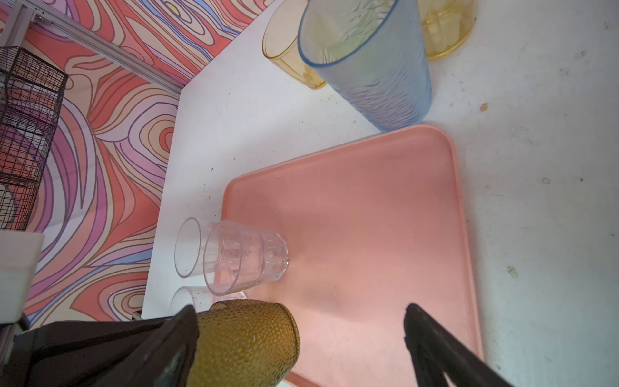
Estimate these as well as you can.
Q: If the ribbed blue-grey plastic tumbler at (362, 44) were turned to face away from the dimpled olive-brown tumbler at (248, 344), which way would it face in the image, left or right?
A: right
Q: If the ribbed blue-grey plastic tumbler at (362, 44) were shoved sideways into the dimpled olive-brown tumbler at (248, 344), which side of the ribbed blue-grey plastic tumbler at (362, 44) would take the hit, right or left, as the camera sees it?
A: left
